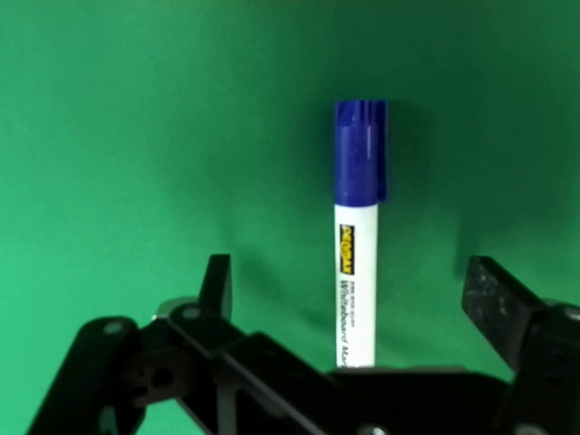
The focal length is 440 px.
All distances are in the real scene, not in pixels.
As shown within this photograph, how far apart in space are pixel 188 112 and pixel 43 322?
116 mm

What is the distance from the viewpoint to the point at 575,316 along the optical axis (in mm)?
118

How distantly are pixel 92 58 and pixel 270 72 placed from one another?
0.067m

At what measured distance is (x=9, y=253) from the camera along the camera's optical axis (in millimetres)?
185

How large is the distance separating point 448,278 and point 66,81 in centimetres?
16.8

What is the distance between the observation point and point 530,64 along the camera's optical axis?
0.524ft

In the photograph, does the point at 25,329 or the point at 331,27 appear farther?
the point at 25,329

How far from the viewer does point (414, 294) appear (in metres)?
0.184

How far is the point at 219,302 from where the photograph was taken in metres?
0.126

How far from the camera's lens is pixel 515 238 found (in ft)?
0.580

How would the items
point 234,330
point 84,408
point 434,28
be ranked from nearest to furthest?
point 84,408
point 234,330
point 434,28

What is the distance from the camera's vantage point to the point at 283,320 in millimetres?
189

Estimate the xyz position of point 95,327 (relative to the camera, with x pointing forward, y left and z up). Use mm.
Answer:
(105, 47, -27)

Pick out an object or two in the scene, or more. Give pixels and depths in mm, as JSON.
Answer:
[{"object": "marker", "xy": [356, 235], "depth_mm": 165}]

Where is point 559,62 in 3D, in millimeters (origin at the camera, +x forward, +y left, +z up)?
(159, -93, 54)

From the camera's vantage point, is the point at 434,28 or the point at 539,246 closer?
the point at 434,28

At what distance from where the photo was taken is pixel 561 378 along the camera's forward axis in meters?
0.088

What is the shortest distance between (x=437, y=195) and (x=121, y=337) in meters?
0.125
